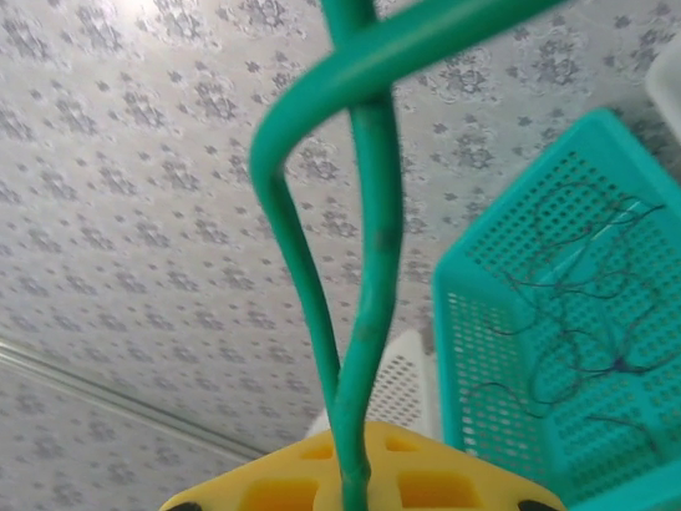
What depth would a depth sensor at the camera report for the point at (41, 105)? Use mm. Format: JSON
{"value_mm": 561}
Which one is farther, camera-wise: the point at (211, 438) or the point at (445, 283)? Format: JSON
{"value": "point at (211, 438)"}
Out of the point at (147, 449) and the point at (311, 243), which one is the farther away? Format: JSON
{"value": "point at (147, 449)"}
